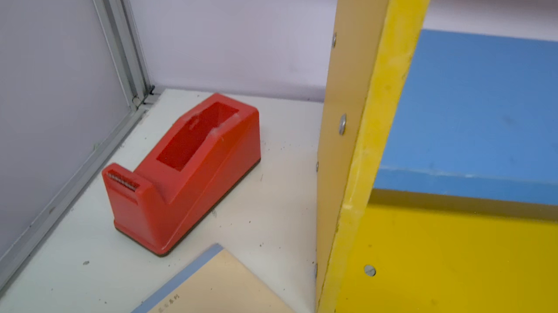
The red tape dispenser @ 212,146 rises 7 centimetres from the table.
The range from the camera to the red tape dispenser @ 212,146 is 26 centimetres.
